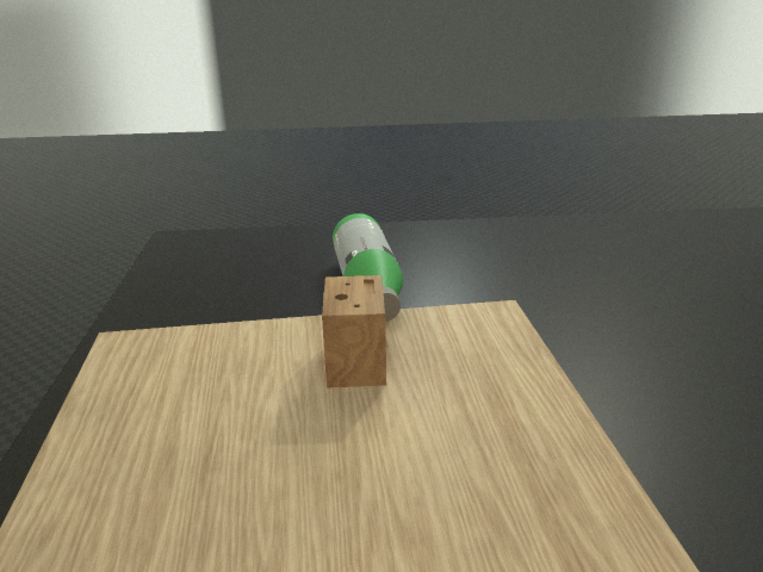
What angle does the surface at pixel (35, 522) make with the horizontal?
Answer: around 0°
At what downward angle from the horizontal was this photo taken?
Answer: around 26°
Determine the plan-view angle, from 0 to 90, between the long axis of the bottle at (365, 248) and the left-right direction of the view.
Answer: around 80°
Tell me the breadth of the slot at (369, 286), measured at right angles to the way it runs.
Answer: around 0.9 centimetres
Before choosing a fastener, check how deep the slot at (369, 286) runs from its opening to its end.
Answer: around 0.3 centimetres
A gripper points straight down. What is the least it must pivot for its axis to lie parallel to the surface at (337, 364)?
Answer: around 0°
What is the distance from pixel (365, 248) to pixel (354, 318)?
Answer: around 15.8 centimetres
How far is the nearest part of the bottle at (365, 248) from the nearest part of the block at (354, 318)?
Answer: around 1.0 centimetres
